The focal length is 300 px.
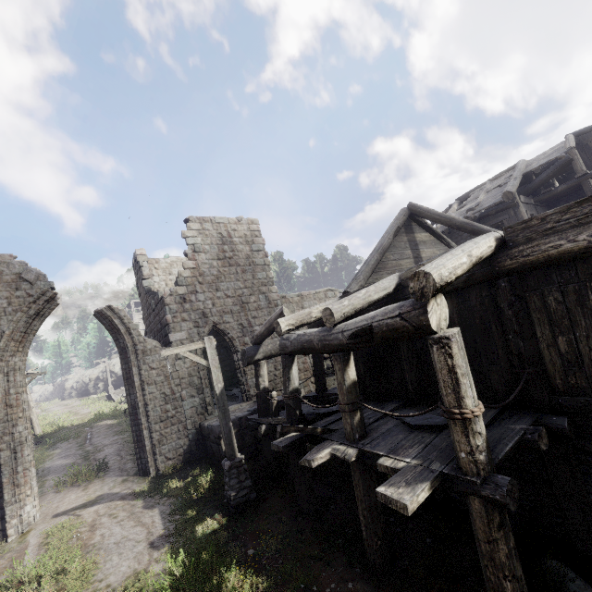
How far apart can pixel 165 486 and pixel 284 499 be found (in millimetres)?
4507

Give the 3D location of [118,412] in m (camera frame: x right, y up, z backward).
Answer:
(-14.10, -9.24, -23.56)

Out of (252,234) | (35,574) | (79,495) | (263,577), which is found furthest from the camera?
(252,234)

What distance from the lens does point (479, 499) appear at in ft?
12.0

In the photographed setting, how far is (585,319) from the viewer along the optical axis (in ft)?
14.4

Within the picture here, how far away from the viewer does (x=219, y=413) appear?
8.58 m

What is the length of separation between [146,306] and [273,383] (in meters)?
8.41

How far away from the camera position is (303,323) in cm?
807

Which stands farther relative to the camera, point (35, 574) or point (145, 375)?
point (145, 375)

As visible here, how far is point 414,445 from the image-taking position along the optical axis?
4.86 m

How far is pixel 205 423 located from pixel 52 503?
18.6ft

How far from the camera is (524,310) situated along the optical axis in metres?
4.95

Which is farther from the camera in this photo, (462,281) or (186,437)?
(186,437)

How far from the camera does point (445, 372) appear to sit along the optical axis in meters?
3.88

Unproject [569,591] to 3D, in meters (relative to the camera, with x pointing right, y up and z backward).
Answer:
(3.50, -3.79, -3.79)

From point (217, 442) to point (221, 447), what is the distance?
290mm

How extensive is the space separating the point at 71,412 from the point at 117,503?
26.1m

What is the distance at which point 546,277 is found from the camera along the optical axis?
15.5 feet

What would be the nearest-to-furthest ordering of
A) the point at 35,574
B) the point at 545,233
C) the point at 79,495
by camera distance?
the point at 545,233 < the point at 35,574 < the point at 79,495

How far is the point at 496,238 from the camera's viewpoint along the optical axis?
5184mm

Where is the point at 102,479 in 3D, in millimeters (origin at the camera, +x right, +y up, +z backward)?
(-7677, -7274, -11727)

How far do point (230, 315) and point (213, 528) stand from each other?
29.2 ft

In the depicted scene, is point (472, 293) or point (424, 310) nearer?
point (424, 310)
